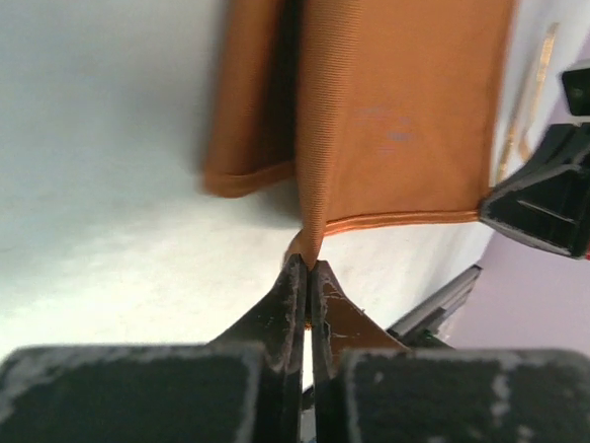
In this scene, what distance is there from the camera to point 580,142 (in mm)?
309

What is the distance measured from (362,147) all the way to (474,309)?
28.24 inches

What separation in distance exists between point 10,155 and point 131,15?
0.142 feet

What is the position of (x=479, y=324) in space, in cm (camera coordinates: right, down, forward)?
(35.3, 19.8, 81.8)

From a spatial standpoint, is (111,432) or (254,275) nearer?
(111,432)

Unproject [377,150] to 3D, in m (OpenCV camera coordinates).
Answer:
(0.042, -0.036, 0.218)

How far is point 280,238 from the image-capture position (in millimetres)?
206

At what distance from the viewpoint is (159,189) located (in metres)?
0.137

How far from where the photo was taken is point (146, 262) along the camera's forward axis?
14.7cm

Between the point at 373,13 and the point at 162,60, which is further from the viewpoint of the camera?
the point at 373,13

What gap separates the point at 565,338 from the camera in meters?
0.724

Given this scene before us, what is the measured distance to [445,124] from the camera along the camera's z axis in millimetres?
257

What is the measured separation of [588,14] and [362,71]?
559 mm

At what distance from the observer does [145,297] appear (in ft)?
0.507

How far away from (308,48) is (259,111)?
0.096ft

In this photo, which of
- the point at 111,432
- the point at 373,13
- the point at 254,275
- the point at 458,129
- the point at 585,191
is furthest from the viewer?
the point at 585,191

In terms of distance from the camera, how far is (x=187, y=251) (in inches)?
6.34
